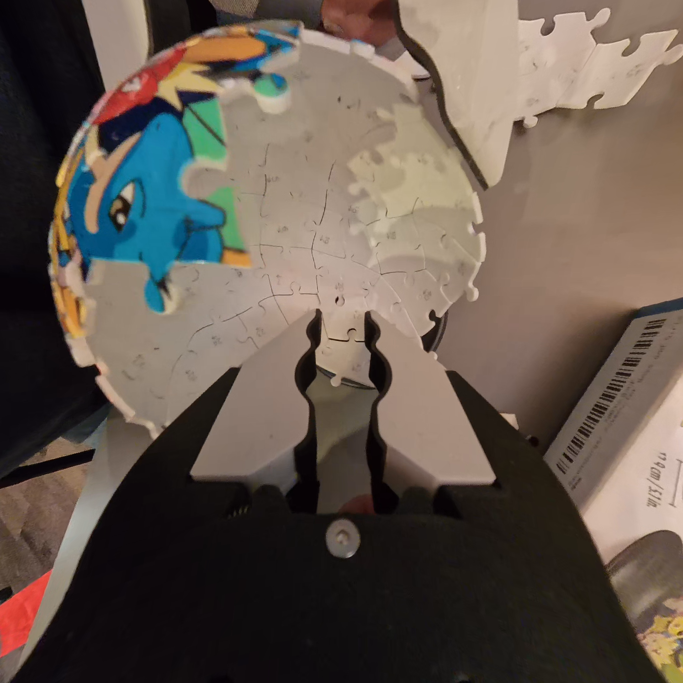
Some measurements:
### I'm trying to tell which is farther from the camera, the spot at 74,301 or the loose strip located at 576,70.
Farther: the loose strip located at 576,70

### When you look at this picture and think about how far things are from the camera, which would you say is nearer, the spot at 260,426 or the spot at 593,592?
It's the spot at 593,592.

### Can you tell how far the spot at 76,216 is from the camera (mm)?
Around 59mm.

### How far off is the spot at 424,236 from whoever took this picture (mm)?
It's roughly 114mm from the lens.

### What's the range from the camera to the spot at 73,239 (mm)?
Close to 61mm.

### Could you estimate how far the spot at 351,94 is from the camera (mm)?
Maybe 71mm.

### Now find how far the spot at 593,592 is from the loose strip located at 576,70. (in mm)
roughly 195mm

